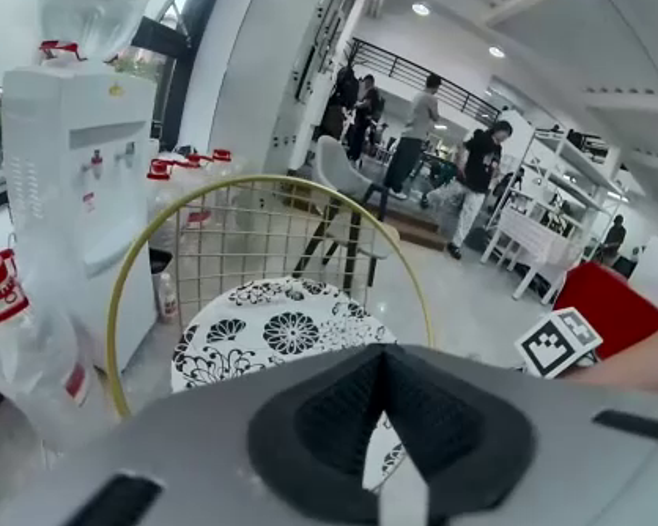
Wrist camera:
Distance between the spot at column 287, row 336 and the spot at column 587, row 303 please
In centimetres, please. 124.8 cm
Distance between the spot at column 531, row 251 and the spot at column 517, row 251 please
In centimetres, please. 91.7 cm
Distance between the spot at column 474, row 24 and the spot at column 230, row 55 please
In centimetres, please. 265.0 cm
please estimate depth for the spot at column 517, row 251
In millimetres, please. 2587 mm
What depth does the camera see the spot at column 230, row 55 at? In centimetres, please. 115.7 cm
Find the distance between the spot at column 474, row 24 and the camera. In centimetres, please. 154.9 cm
